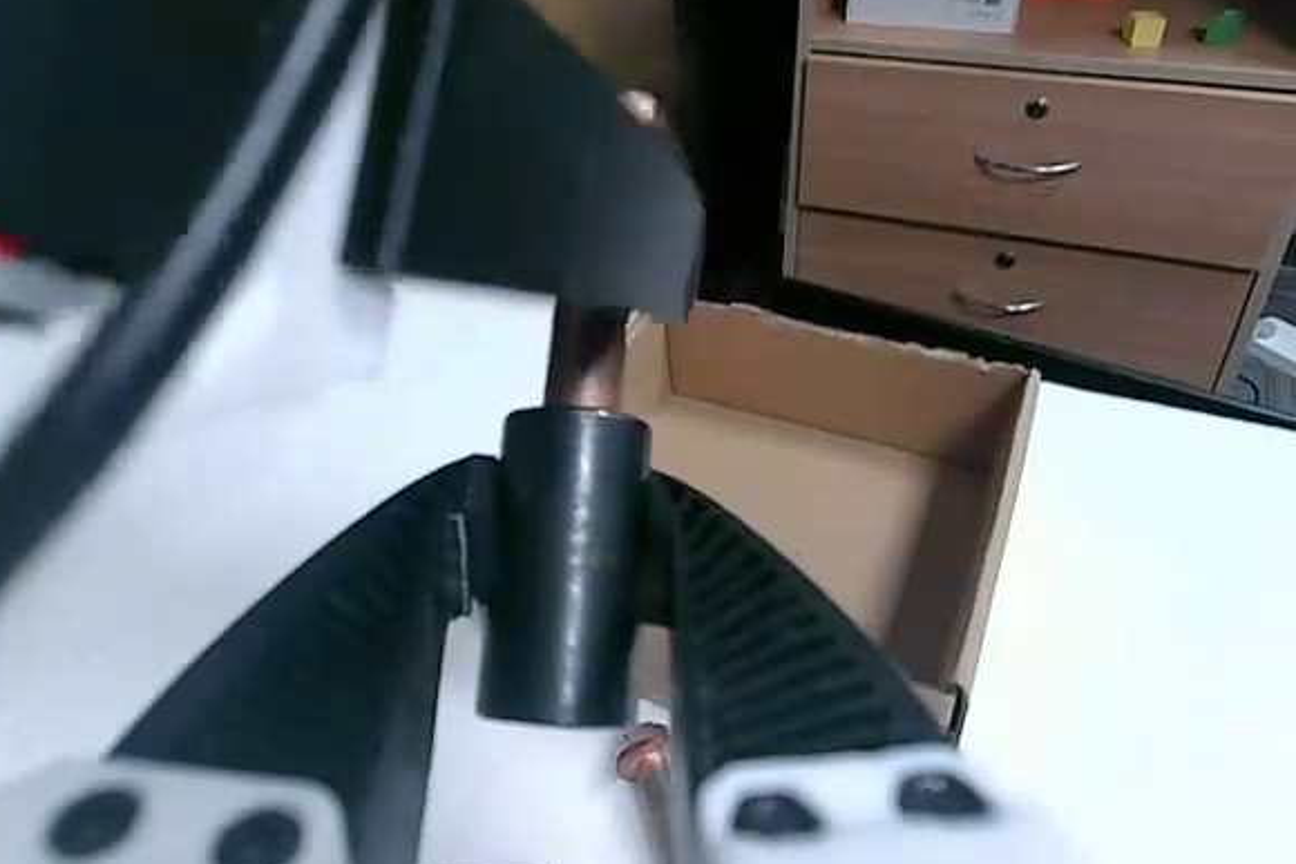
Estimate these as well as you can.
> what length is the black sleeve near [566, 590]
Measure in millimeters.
39mm
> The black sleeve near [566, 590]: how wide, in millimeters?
18mm
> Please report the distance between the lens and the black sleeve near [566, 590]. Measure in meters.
0.125m
